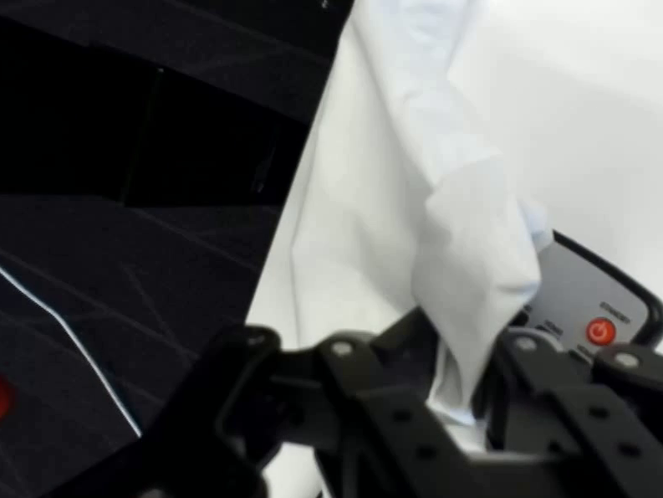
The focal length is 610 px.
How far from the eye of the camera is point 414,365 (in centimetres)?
13.7

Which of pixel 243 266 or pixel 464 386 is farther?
pixel 243 266

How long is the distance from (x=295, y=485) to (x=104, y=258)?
108.1 cm

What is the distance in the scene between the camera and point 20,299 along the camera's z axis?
1271 millimetres

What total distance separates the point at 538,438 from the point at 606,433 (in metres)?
0.019

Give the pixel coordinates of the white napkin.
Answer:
(464,228)

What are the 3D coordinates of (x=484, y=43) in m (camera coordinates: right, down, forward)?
(0.049, -0.065, 0.194)

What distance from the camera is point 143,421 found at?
1.215 meters

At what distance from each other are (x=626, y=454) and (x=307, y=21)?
1.060m

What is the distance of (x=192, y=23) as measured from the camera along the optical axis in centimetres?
111.1

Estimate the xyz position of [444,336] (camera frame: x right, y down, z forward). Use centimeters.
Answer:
(2.6, 2.0, 14.1)

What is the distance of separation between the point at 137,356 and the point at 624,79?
1155 mm

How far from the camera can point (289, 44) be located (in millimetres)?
1069

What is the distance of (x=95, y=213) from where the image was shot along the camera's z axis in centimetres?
120.5

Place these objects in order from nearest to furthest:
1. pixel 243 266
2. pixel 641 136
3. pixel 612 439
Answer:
pixel 612 439, pixel 641 136, pixel 243 266

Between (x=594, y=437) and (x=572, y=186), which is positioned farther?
(x=572, y=186)

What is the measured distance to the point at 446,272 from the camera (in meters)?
0.141

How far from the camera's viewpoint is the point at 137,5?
1136 millimetres
